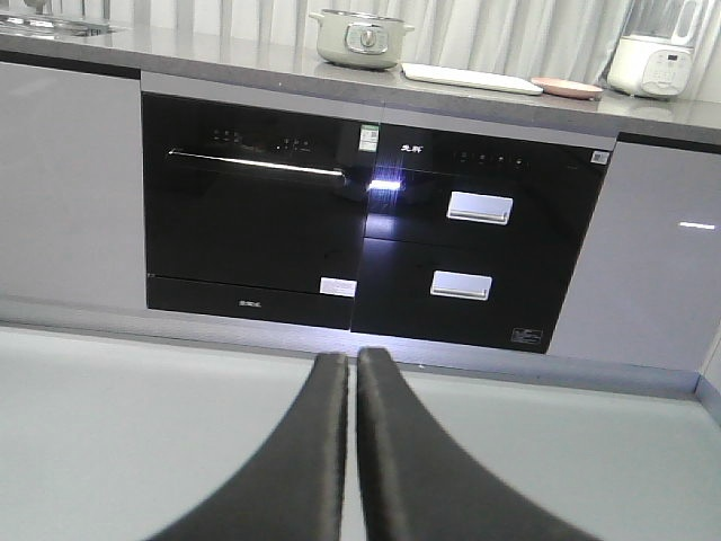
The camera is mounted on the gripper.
the surface at x=252, y=272 ↔ the surface at x=677, y=313 distance: 1.21 m
3D distance between the surface at x=650, y=519 and the surface at x=412, y=138: 1.04 m
the surface at x=650, y=519 depth: 1.28 m
